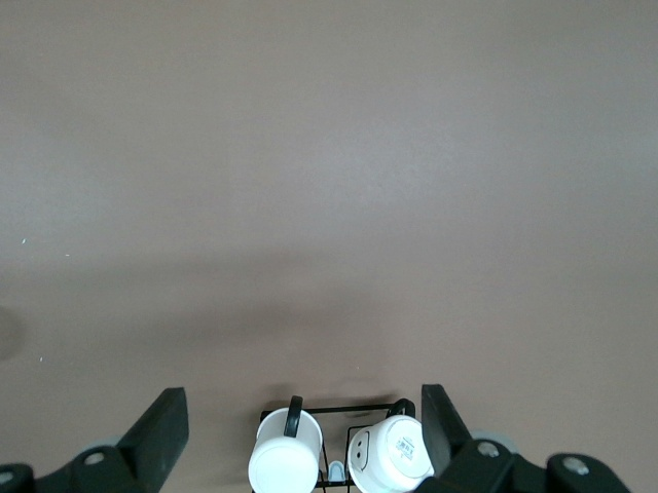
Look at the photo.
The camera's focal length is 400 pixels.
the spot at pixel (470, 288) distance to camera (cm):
63
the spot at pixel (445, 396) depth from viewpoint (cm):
14
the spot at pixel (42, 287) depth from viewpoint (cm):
61
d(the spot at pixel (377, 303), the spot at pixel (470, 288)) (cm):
15
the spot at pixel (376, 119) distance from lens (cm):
60
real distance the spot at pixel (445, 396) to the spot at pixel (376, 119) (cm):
52
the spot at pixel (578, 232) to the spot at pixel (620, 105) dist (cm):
20
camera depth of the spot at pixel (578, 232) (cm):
62
